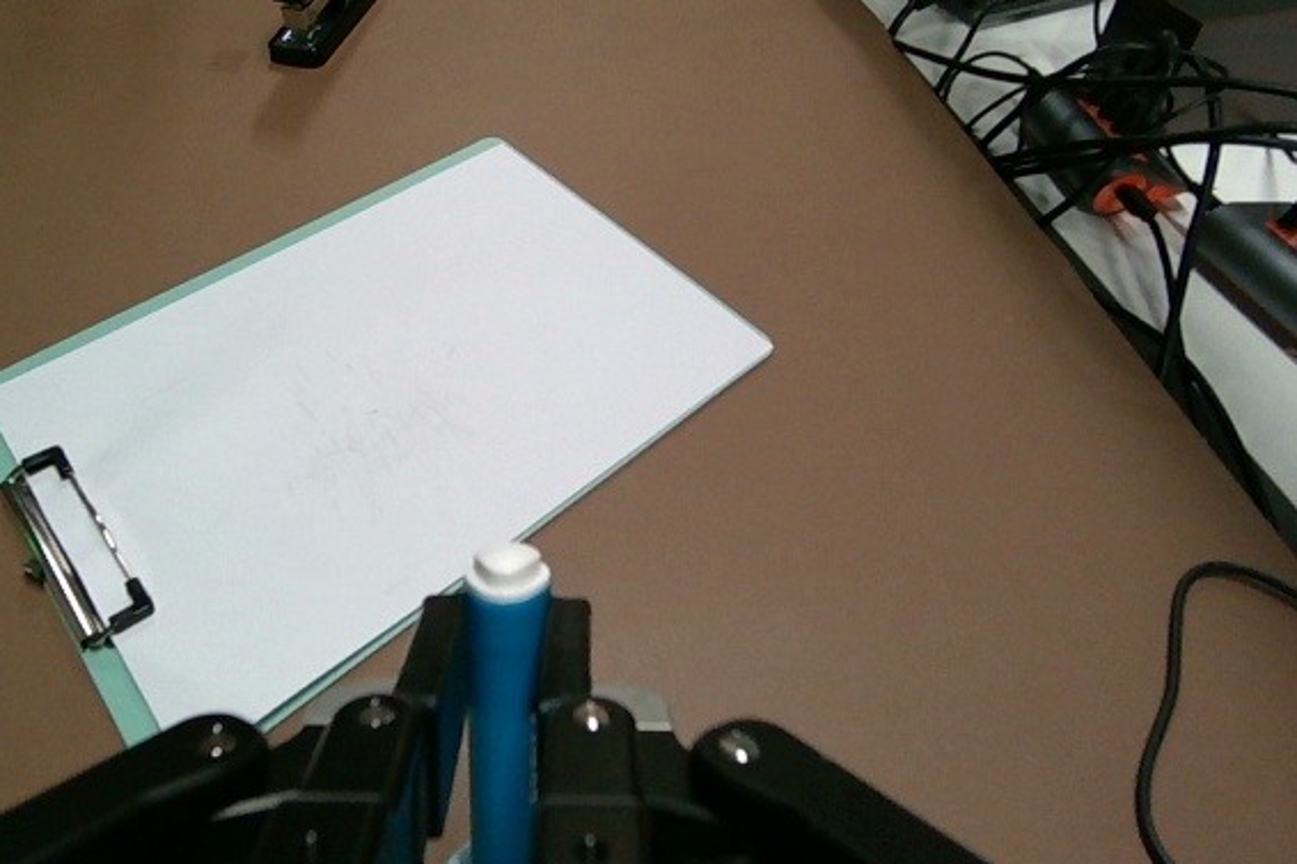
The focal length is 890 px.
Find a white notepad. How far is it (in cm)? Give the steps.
Position in the image: (372, 399)
Opposite edges: (124, 554), (676, 271)
Size in the image = √((676 - 124)² + (554 - 271)²) = 620 px
Physical size ≈ 28.2 cm
Distance from the camera = focal length × physical size / size in the image = 890 × 28.2 / 620 = 40.5 cm
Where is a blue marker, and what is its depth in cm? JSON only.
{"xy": [509, 576], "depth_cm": 14.6}
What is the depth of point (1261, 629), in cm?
33.6
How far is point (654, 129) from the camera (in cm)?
54.4
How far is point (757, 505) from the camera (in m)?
0.37
